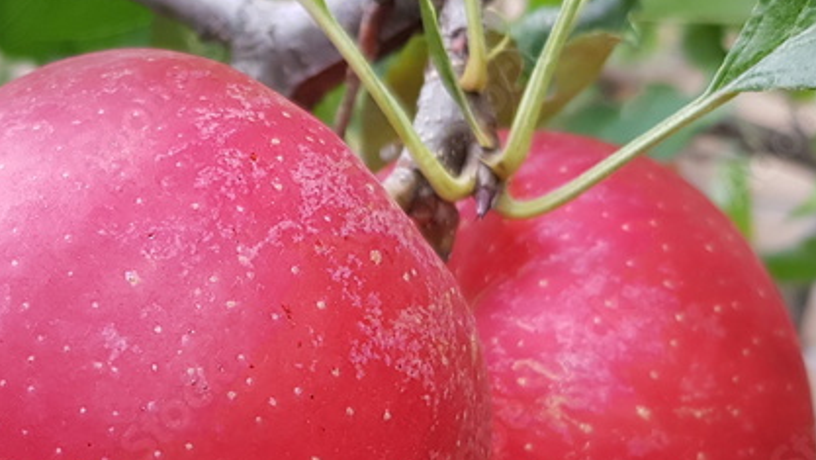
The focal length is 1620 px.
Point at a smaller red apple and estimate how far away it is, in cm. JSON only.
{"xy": [617, 447], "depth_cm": 18.0}
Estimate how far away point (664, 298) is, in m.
0.186
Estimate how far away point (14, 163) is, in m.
0.161
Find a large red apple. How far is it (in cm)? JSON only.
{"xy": [124, 415], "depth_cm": 14.9}
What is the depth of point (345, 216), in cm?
16.1
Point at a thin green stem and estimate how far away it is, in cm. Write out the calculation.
Location: (613, 159)
Opposite edges: (509, 216), (734, 92)
Apparent span = √((734 - 509)² + (216 - 92)²) = 257 px
True span ≈ 2.8 cm
Distance = focal length · true span / apparent span = 1620 · 2.8 / 257 = 17.6 cm
